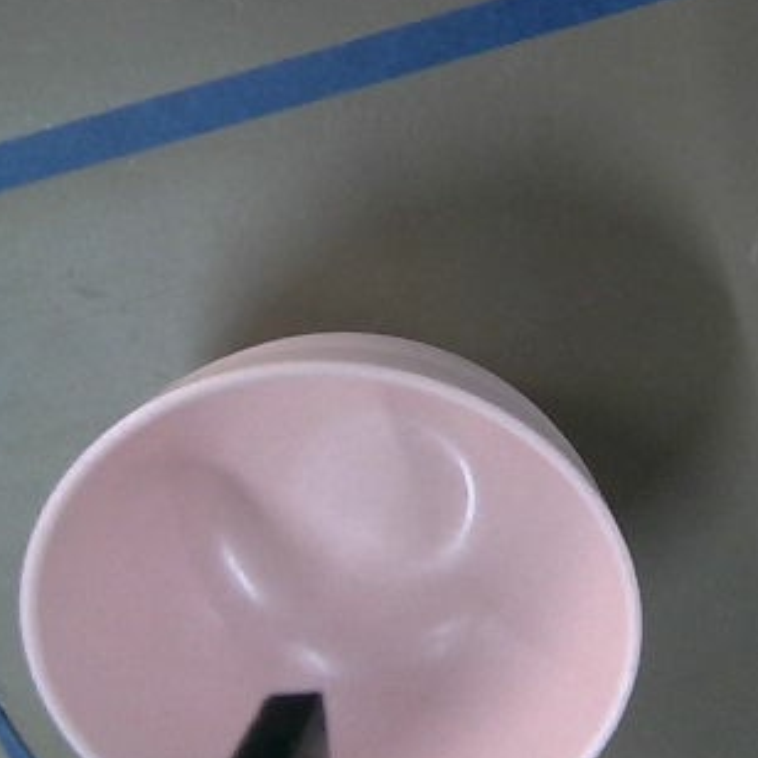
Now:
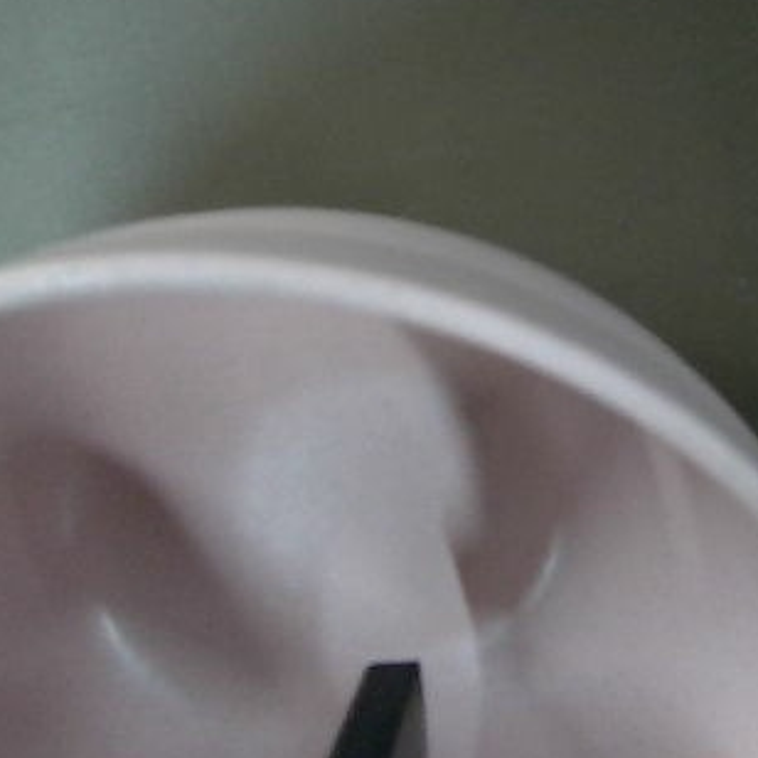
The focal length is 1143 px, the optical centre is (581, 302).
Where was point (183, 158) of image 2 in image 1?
[254, 305]
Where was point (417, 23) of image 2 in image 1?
[374, 228]
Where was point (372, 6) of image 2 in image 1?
[350, 221]
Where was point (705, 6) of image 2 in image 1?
[522, 209]
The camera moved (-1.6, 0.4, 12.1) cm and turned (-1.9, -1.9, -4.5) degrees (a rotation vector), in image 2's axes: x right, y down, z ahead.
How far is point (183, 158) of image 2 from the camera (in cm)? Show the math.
Same point in image 1: (254, 305)
Lens distortion: small
Corrected for the turn = (254, 305) rotated by (1.9, 1.9, 4.5) degrees = (297, 243)
Shift in x = 297 - 183 = 114 px
Pixels from centre = 297 - 581 = -284 px
Depth = (focal length × move right - pixels from centre × move ahead) / shift = (1143 × (-1.6) - (-284) × 12.1) / 114 = (-1828.8 - (-3436.4)) / 114 = 1607.6 / 114 = 14.1 cm
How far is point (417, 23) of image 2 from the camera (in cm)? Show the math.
Same point in image 1: (374, 228)
Lens distortion: small
Corrected for the turn = (374, 228) rotated by (1.9, 1.9, 4.5) degrees = (420, 176)
Shift in y = 176 - 23 = 153 px
Pixels from centre = 176 - 302 = -126 px
Depth = (focal length × move down - pixels from centre × move ahead) / shift = (1143 × 0.4 - (-126) × 12.1) / 153 = (457.2 - (-1524.6)) / 153 = 1981.8 / 153 = 13.0 cm
